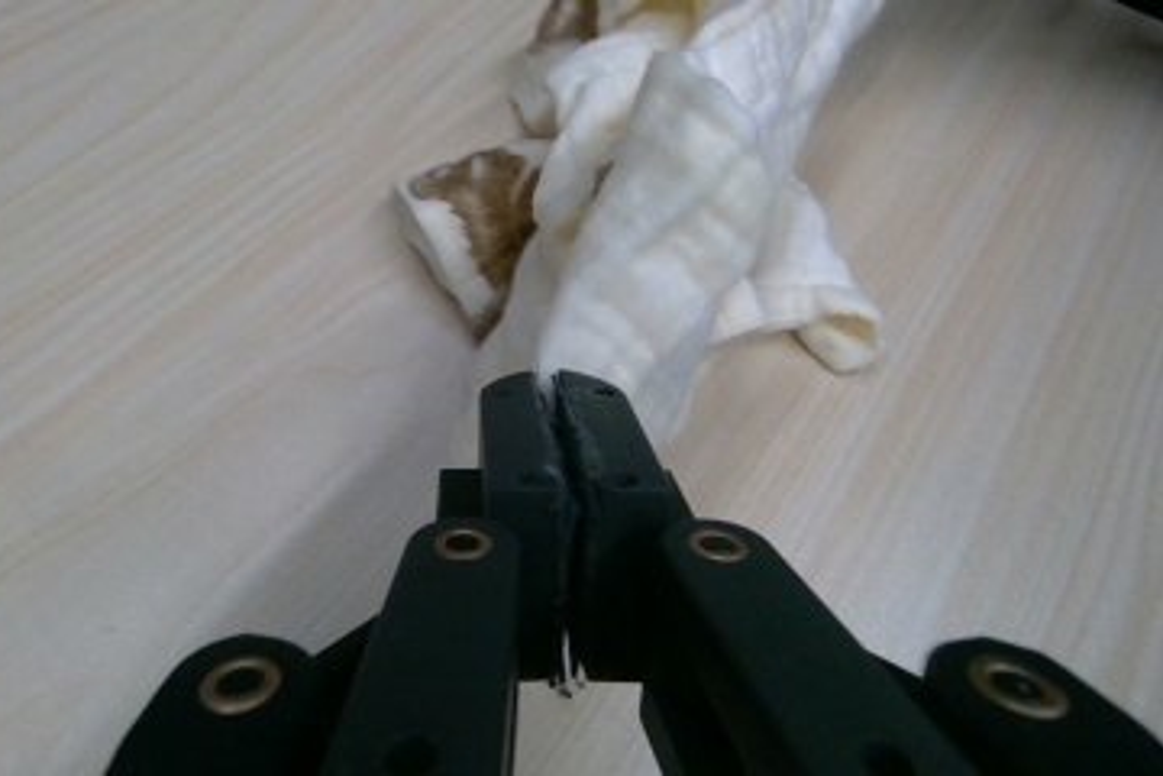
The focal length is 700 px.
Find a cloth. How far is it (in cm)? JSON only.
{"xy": [618, 237], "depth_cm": 12.1}
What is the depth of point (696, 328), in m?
0.13
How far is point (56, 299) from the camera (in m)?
0.17
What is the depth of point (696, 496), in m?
0.16
